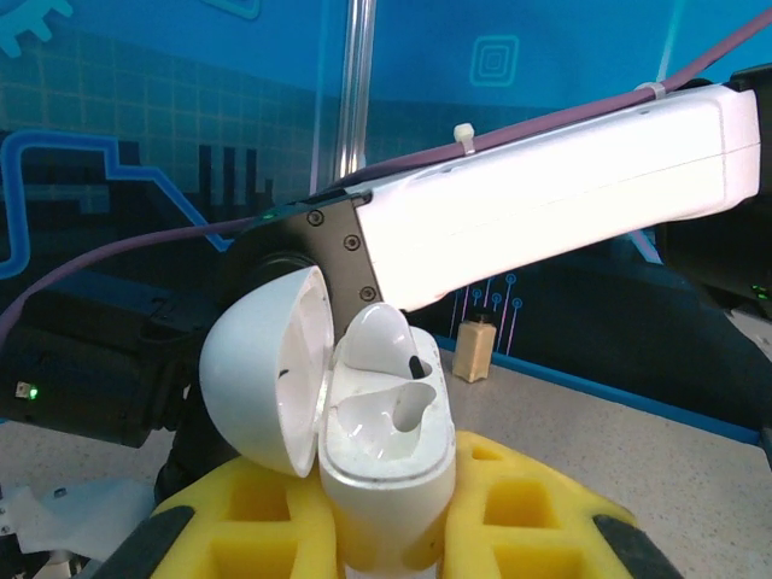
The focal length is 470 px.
<question>Tell me the actual length of the small tan bottle. In inches, please. Digits only.</question>
<answer>3.7</answer>
<question>What's nearer the camera in this picture, the white charging case or the small tan bottle?</question>
<answer>white charging case</answer>
<question>Grasp planning: width of the small tan bottle in inches? Digits only.</question>
<answer>2.0</answer>
